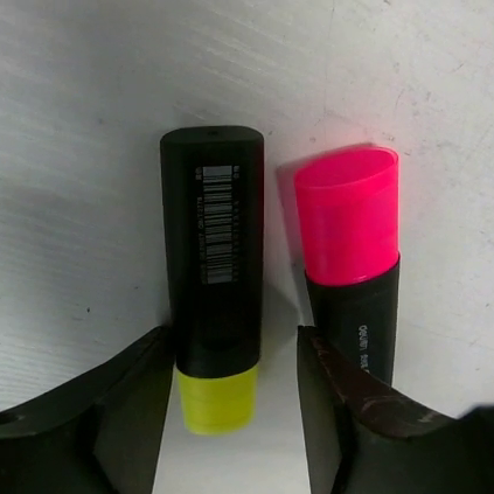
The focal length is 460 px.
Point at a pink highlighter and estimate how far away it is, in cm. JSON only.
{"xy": [345, 187], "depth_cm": 10.8}
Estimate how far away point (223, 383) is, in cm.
14.2
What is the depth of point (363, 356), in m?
0.147
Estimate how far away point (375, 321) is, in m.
0.139
